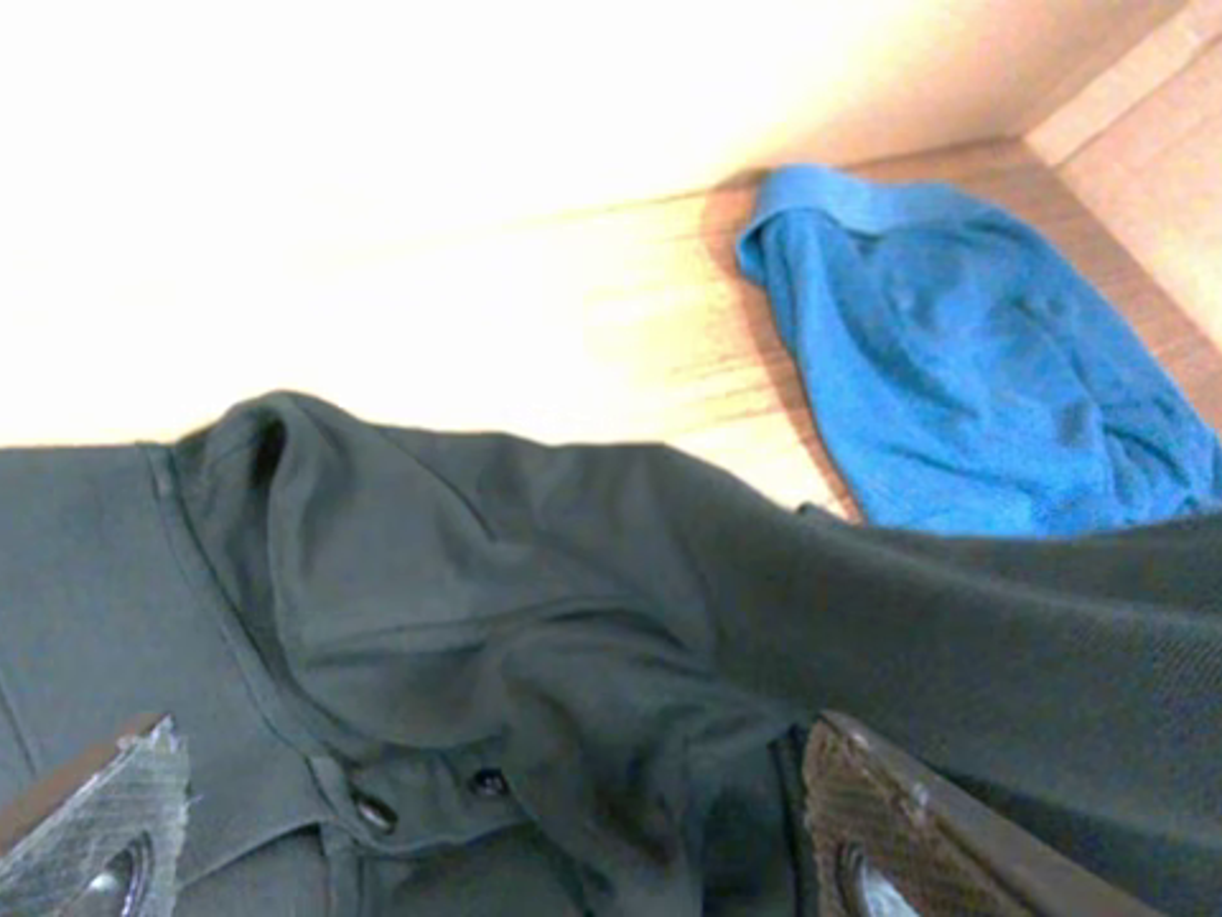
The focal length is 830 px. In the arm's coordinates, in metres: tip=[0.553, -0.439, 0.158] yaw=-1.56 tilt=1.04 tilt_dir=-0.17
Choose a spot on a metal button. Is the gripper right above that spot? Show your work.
Metal button: at (380, 816)
Spot straight below the gripper: (329, 872)
Error right in the image ≈ 0.011 m
Error up in the image ≈ 0.014 m
Image right, in the arm's axes = (cos(yaw), sin(yaw)) = (cos(-1.56), sin(-1.56)) = (0.011, -1.000)
Image up, in the arm's axes = (-sin(yaw), cos(yaw)) = (1.000, 0.011)
Move = error right · image right + error up · image up = 0.011 · (0.011, -1.000) + 0.014 · (1.000, 0.011) = (0.014, -0.011) m
Target = tip + move = (0.553, -0.439) + (0.014, -0.011) = (0.567, -0.450) m
Length of the move = √(0.014² + (-0.011)²) = 0.018 m
Lined up (within 0.02 m)? 0.018 < 0.02, so yes
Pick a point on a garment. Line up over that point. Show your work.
Garment: at (492, 645)
Spot straight below the gripper: (329, 872)
Error right in the image ≈ 0.042 m
Error up in the image ≈ 0.064 m
Image right, in the arm's axes = (cos(yaw), sin(yaw)) = (cos(-1.56), sin(-1.56)) = (0.011, -1.000)
Image up, in the arm's axes = (-sin(yaw), cos(yaw)) = (1.000, 0.011)
Move = error right · image right + error up · image up = 0.042 · (0.011, -1.000) + 0.064 · (1.000, 0.011) = (0.064, -0.041) m
Target = tip + move = (0.553, -0.439) + (0.064, -0.041) = (0.617, -0.480) m
Length of the move = √(0.064² + (-0.041)²) = 0.076 m
Lined up before the move (within 0.02 m)? 0.076 ≥ 0.02, so no
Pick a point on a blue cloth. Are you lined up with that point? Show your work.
Blue cloth: at (1006, 421)
Spot straight below the gripper: (329, 872)
Error right in the image ≈ 0.289 m
Error up in the image ≈ 0.196 m
Image right, in the arm's axes = (cos(yaw), sin(yaw)) = (cos(-1.56), sin(-1.56)) = (0.011, -1.000)
Image up, in the arm's axes = (-sin(yaw), cos(yaw)) = (1.000, 0.011)
Move = error right · image right + error up · image up = 0.289 · (0.011, -1.000) + 0.196 · (1.000, 0.011) = (0.199, -0.287) m
Target = tip + move = (0.553, -0.439) + (0.199, -0.287) = (0.752, -0.726) m
Length of the move = √(0.199² + (-0.287)²) = 0.349 m
Lined up (within 0.02 m)? 0.349 ≥ 0.02, so no
